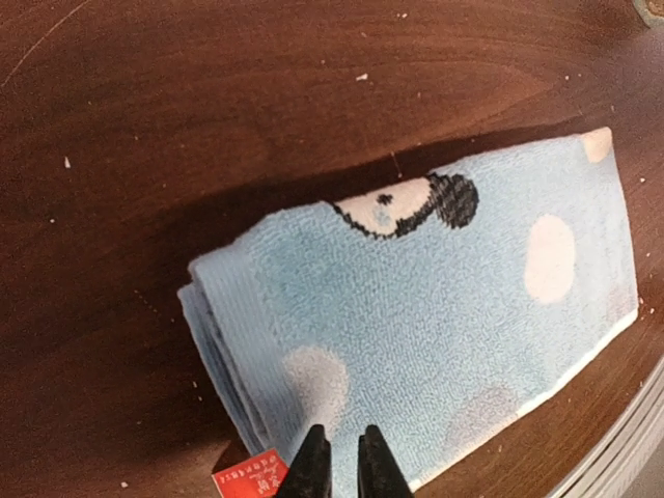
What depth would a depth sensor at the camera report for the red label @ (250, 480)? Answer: 10.5 centimeters
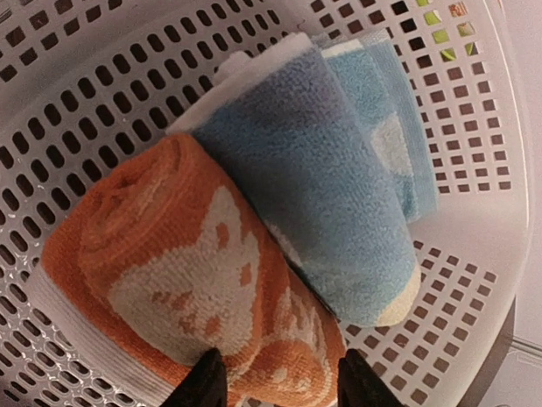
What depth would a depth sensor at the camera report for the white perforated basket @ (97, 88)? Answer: 10.9 centimeters
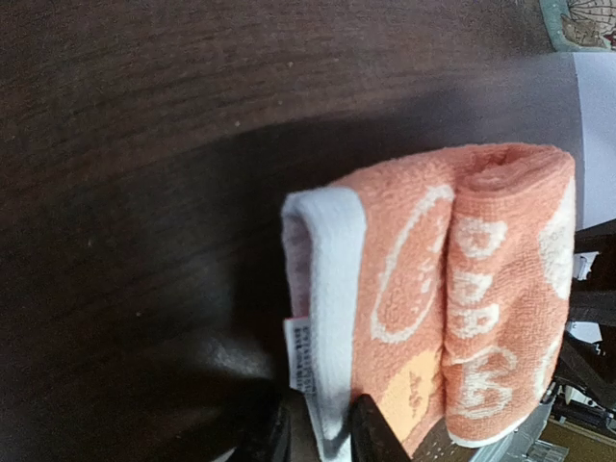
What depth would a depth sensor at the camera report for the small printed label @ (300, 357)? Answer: 7.6 centimeters
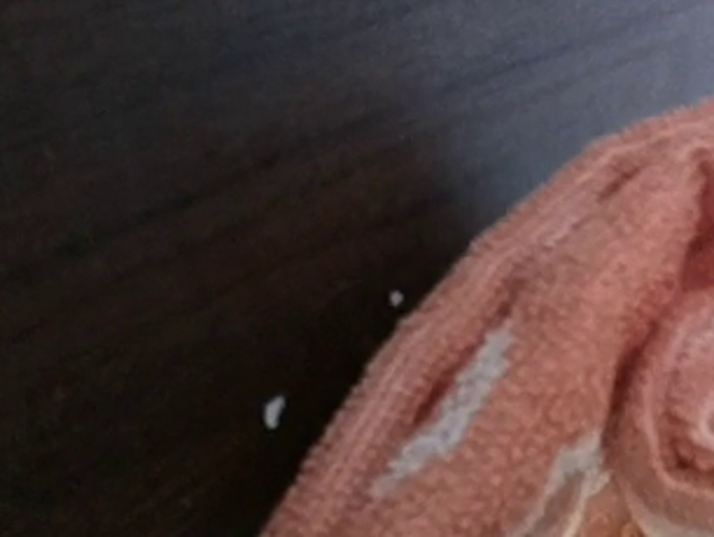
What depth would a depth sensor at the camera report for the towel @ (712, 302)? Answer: 8.1 centimeters
